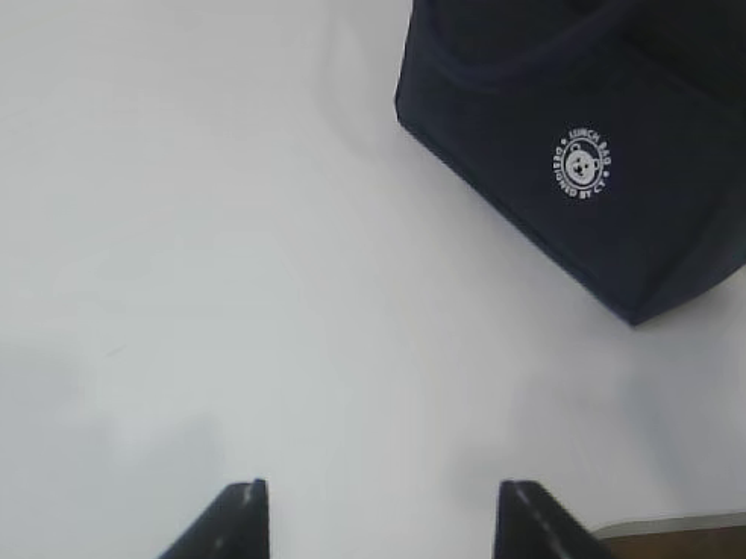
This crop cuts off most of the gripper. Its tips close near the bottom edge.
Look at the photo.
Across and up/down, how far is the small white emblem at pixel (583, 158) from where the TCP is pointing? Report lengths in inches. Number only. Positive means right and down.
[+3.6, -1.3]
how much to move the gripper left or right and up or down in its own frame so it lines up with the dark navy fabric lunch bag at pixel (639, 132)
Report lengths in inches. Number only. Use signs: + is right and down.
[+4.2, -1.8]
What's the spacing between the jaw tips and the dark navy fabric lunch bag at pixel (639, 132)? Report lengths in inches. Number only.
9.7
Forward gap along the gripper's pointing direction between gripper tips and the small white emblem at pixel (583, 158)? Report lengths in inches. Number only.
9.6
